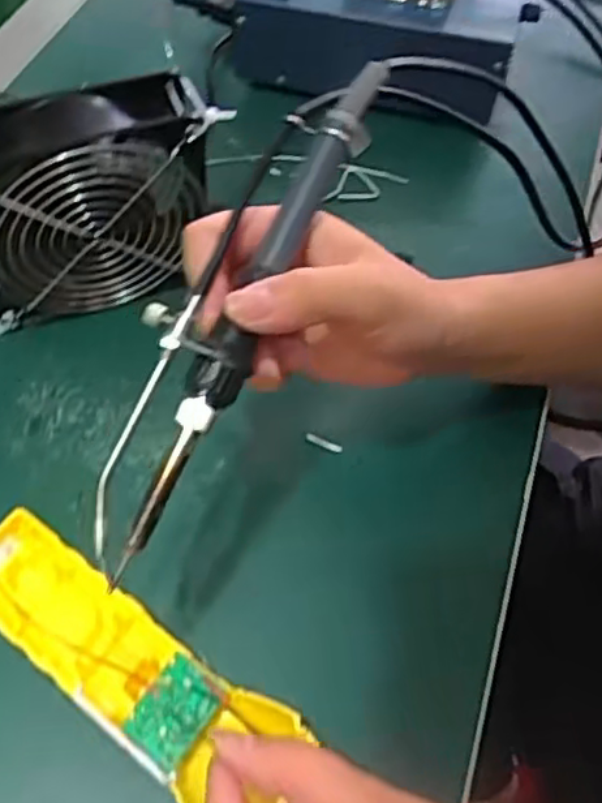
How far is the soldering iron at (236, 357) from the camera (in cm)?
29.5
